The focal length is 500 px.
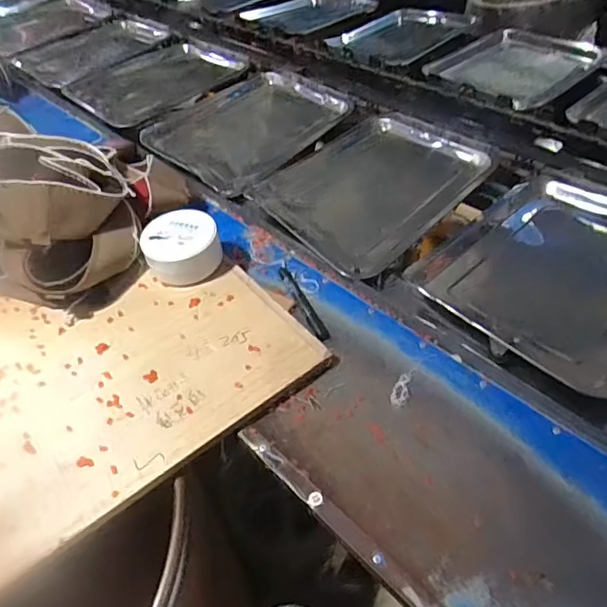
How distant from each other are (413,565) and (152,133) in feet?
2.78

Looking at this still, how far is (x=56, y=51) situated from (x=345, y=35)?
0.79m

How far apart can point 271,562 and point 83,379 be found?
553 mm

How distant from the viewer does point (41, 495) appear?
501 millimetres

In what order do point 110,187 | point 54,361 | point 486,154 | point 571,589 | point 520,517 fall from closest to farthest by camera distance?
point 571,589
point 520,517
point 54,361
point 110,187
point 486,154

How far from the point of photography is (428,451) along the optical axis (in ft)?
1.73

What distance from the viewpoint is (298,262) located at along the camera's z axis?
75.1cm

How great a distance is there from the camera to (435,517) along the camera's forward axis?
0.48 m

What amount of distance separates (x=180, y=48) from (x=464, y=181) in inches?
35.42

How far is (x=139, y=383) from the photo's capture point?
1.921 feet

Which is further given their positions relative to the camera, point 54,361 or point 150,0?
point 150,0

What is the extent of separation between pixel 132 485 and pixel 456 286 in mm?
433

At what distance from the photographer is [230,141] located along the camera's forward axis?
971mm

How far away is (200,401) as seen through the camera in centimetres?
56.8

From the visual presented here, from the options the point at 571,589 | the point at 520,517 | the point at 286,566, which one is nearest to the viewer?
the point at 571,589

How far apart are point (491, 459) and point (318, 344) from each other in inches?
8.98

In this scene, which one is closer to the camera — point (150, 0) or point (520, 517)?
point (520, 517)

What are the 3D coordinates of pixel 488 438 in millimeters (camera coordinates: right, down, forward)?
(195, 142, 530)

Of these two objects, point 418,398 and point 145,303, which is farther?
point 145,303

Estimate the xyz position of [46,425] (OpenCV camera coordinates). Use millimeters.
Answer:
(-282, 135, 552)

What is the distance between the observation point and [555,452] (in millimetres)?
512

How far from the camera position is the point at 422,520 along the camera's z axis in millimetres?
481

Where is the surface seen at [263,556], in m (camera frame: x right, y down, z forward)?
(-0.074, 0.470, 0.934)
